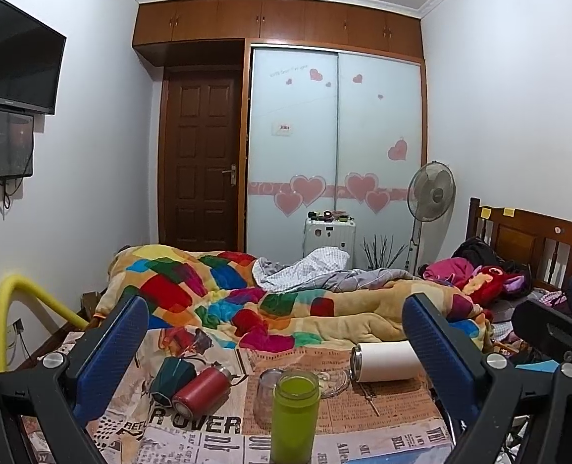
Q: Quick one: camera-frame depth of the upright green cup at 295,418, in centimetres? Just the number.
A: 33.4
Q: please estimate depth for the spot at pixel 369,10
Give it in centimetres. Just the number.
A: 207.2
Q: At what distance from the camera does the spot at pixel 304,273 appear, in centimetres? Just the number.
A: 129.9
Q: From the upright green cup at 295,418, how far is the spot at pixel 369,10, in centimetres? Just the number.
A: 286.8
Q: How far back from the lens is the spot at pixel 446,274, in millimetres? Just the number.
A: 1462
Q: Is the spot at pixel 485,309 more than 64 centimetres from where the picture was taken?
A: yes
